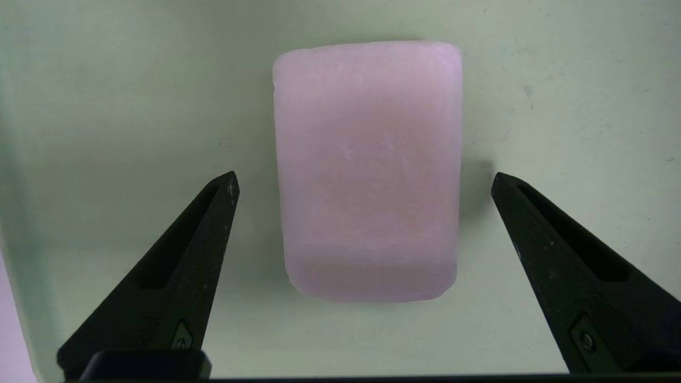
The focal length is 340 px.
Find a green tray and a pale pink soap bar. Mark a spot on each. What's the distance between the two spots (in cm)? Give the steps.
Green tray: pixel (106, 106), depth ≈ 14.0 cm
Pale pink soap bar: pixel (367, 169), depth ≈ 10.9 cm
Difference in the image plane ≈ 10.8 cm
Depth difference = 14.0 - 10.9 = 3.1 cm
Total distance = √(difference in the image plane² + depth difference²) = √(10.8² + 3.1²) = 11.2 cm
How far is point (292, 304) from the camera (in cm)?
15.1
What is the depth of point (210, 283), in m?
0.095
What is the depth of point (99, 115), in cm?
14.0
